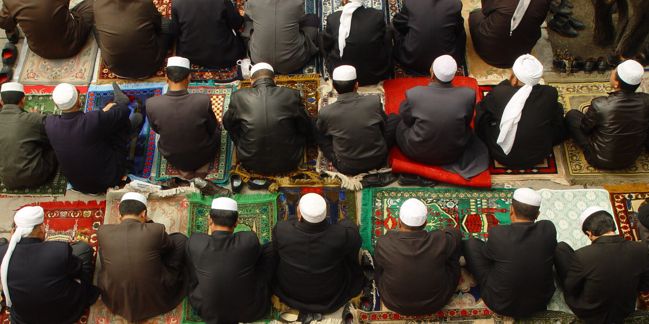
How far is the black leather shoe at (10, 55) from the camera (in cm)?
501.6
